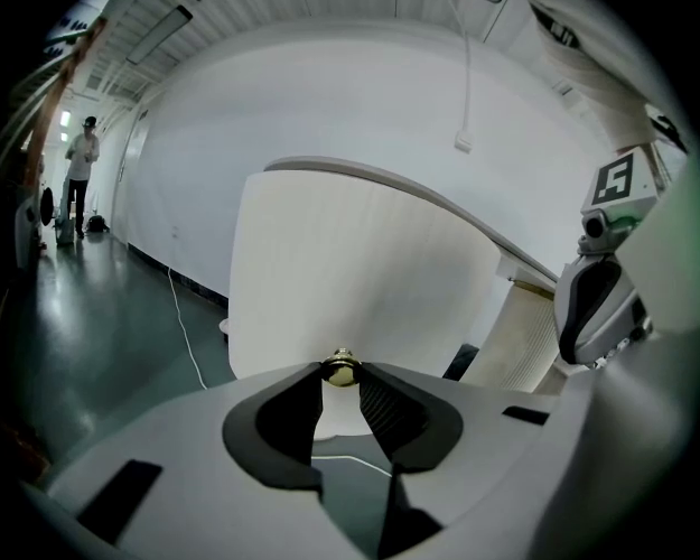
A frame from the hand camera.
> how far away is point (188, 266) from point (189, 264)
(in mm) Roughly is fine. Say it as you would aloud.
Nineteen millimetres.
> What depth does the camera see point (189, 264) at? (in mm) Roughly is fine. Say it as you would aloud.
Nine hundred sixty-eight millimetres.
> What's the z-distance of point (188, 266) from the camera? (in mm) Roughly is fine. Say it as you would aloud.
Nine hundred seventy-two millimetres.
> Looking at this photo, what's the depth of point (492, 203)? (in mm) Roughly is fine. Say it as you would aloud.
Six hundred ninety-two millimetres.
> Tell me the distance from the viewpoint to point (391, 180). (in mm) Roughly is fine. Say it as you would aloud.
One hundred ninety millimetres.
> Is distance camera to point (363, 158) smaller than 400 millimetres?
No.
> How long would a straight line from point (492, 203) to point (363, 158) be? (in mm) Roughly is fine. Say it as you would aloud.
Seven hundred seven millimetres.
